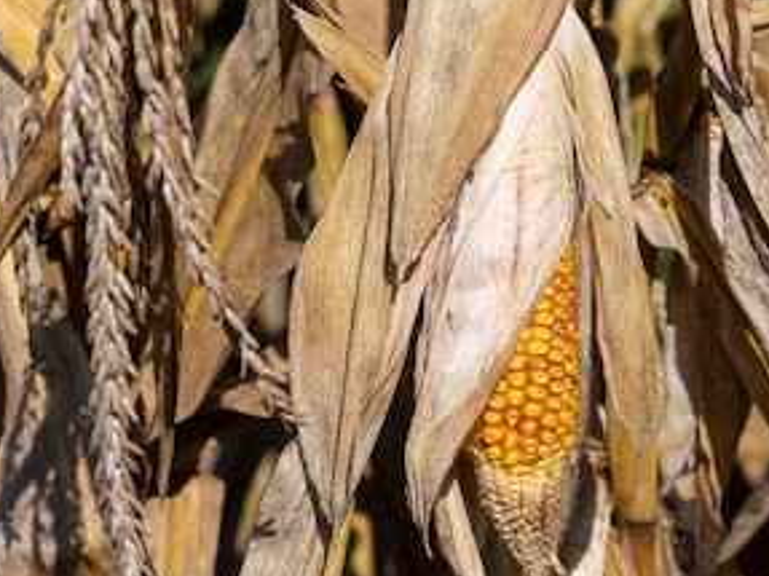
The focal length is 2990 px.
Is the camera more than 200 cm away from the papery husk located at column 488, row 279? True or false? False.
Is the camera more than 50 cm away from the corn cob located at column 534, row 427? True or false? True.
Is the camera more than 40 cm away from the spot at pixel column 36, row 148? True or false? True.
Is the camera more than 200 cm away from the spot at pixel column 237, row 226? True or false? False.
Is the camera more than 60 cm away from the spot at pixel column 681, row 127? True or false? True.
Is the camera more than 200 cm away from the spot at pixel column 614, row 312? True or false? False.
